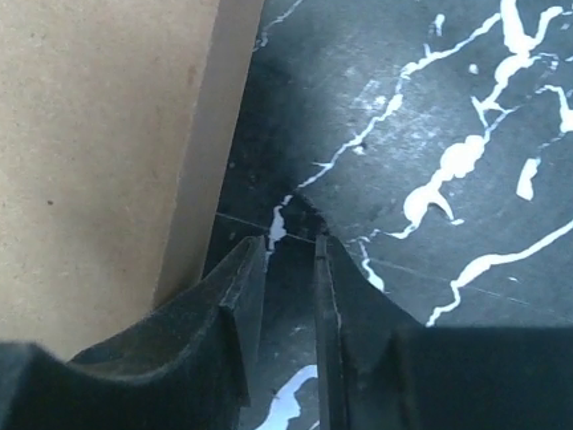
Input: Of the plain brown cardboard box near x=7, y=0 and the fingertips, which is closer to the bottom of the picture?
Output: the fingertips
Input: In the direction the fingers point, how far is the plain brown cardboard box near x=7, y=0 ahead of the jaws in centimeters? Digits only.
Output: 3.8
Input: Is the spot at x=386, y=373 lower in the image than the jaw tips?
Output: yes
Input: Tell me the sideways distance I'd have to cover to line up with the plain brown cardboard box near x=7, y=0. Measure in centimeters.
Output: left: 6.5
